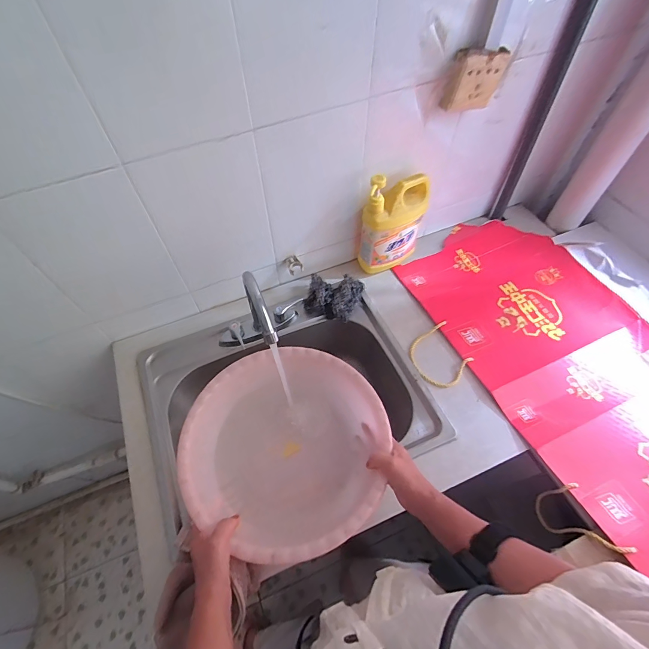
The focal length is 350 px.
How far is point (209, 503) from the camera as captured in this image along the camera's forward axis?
51.8 centimetres

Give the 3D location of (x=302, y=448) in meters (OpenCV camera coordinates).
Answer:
(-0.042, 0.223, 0.628)

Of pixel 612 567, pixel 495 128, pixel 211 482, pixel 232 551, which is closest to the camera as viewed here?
pixel 612 567

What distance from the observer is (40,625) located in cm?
105.6

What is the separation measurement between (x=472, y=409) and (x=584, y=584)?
356mm

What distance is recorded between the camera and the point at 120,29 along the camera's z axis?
1.335 feet

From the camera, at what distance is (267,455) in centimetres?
62.3

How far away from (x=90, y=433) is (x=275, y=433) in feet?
2.847

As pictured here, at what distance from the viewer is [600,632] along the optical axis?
197 millimetres

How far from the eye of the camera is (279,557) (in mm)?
458

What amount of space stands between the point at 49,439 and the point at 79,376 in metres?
0.437

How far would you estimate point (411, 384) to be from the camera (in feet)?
2.372

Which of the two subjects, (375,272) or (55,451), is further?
(55,451)

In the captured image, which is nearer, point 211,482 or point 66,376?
point 211,482

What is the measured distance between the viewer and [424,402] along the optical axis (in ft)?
2.295

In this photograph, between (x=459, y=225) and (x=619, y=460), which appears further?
(x=459, y=225)

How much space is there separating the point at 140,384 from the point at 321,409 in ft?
1.248

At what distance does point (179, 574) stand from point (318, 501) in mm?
233

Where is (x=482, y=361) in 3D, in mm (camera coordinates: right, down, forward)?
(325, 79, 749)

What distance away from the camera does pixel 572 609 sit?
209mm

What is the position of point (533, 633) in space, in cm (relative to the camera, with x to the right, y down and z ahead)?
(11.7, 17.5, 20.3)

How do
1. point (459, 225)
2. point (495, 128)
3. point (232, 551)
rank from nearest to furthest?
point (232, 551) → point (495, 128) → point (459, 225)

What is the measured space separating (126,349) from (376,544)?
3.610 ft
